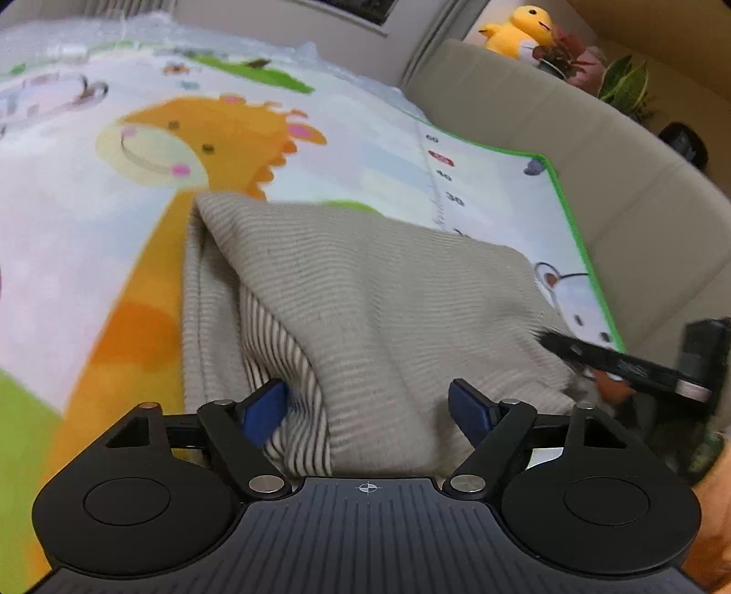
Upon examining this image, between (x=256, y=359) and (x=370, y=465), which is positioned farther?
(x=256, y=359)

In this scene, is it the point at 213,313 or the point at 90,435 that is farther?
the point at 213,313

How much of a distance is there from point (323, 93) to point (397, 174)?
0.305 metres

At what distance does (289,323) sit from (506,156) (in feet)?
2.259

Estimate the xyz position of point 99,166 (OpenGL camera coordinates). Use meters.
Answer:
(-0.216, 0.111, -0.199)

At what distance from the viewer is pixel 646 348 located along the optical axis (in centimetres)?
36.6

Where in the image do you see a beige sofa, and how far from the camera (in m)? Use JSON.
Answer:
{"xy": [593, 137], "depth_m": 0.487}

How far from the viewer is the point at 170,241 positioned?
0.192 meters

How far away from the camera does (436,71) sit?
40.40 inches

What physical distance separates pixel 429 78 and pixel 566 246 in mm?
935

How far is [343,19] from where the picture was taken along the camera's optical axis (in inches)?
58.15

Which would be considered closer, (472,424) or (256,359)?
(472,424)

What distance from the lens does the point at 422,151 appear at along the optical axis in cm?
58.8

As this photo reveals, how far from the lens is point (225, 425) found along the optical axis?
0.268 ft

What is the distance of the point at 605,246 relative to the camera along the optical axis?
17.94 inches

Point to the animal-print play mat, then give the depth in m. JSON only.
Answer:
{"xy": [137, 256], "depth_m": 0.173}

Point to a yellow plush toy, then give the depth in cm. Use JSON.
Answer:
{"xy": [521, 29], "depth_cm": 84.8}

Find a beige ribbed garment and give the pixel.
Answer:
[366, 292]

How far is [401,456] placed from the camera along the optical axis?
0.382 feet

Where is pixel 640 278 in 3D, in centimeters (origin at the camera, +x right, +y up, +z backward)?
(41.5, 3.6, -39.4)

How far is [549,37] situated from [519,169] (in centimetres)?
76.5
